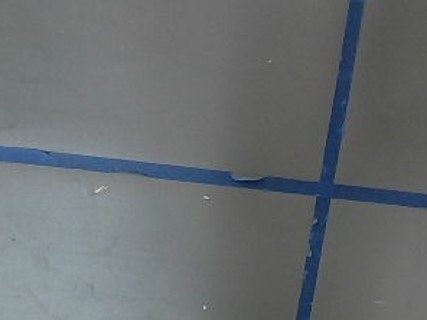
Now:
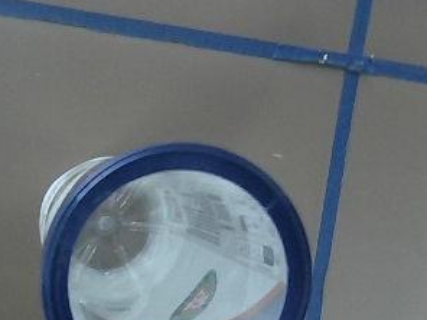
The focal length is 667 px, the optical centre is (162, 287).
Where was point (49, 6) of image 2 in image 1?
out of view
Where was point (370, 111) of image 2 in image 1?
out of view
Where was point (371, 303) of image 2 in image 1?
out of view
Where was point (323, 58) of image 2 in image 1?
out of view
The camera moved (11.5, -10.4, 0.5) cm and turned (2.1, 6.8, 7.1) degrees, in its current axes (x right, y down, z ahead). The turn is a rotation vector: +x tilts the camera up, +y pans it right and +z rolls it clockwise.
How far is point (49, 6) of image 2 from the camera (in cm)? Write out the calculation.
In image 1: out of view, so can't triangulate
Depth by eye: about 41.7 cm
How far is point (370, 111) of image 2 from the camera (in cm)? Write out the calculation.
In image 1: out of view, so can't triangulate
Depth by eye: about 46.9 cm
